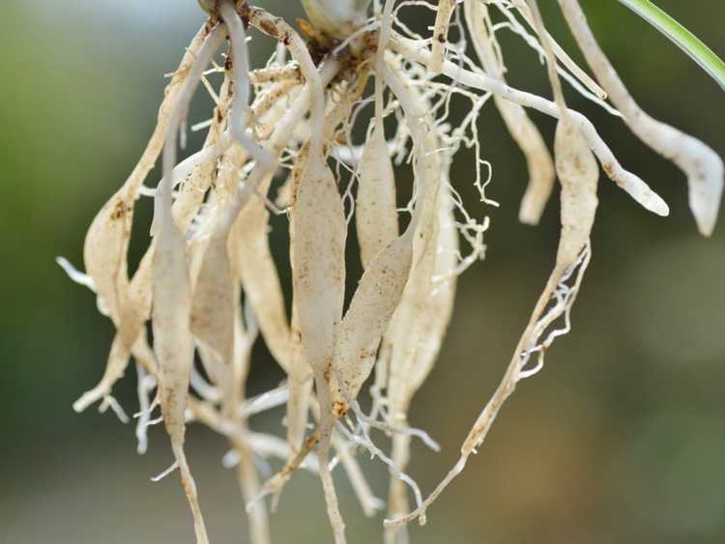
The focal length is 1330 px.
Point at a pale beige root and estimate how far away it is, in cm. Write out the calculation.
Location: (320, 272)
Opposite edges: (297, 37), (339, 543)
Size in pixels = sqrt((339 - 297)^2 + (543 - 37)^2) = 508 px
True size ≈ 11.3 cm
Distance from the camera = focal length * true size / size in pixels = 1330 * 11.3 / 508 = 29.6 cm
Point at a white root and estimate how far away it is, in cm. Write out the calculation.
Location: (547, 109)
Opposite edges: (394, 36), (667, 206)
Size in pixels = sqrt((667 - 394)^2 + (206 - 36)^2) = 322 px
True size ≈ 7.3 cm
Distance from the camera = focal length * true size / size in pixels = 1330 * 7.3 / 322 = 30.2 cm
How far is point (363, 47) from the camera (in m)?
0.312
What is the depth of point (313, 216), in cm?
29.7
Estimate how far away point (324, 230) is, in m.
0.298
